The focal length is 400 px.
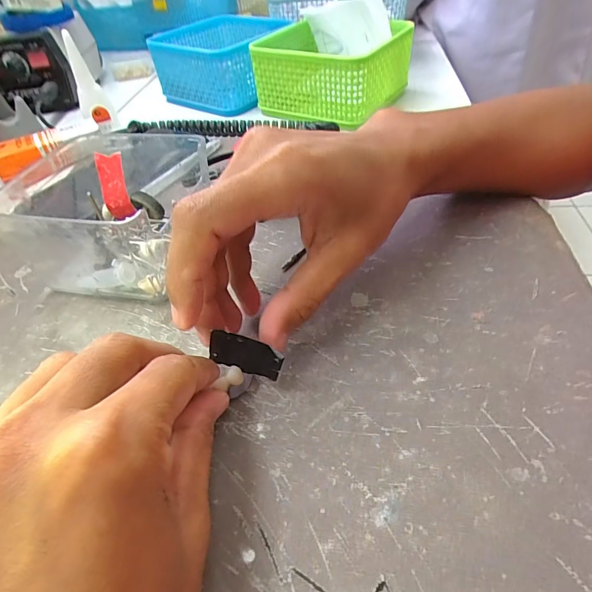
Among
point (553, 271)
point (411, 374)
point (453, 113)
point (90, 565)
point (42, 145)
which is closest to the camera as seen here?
point (90, 565)

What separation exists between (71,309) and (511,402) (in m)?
0.239

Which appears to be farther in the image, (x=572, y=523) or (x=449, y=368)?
(x=449, y=368)

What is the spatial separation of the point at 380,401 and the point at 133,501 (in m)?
0.114

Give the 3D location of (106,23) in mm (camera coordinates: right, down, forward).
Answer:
(-310, -446, 657)

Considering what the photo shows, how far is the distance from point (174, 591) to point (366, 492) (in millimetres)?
76

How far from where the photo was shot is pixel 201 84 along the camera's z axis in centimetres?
42.4

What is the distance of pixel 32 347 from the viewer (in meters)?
0.220

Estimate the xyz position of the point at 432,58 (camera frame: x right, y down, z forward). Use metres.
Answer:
(0.179, -0.311, 0.525)

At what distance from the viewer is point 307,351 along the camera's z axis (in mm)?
204

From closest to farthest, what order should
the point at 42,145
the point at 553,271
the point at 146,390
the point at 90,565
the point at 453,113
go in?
the point at 90,565
the point at 146,390
the point at 553,271
the point at 453,113
the point at 42,145

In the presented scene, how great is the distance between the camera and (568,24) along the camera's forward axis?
54.5cm

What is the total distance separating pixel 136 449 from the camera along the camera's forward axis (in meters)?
0.102

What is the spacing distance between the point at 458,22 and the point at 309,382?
61.8 centimetres

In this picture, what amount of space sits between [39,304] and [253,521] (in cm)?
18.5

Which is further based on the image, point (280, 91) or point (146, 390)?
point (280, 91)

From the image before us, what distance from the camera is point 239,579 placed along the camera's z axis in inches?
5.40

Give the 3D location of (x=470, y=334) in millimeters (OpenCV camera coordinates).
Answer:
(88, 19, 202)

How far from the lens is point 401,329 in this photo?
20.8cm

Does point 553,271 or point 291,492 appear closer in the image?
point 291,492

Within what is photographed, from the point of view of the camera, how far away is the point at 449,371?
188 mm

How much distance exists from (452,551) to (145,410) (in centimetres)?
11.4

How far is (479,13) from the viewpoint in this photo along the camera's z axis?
0.536 meters
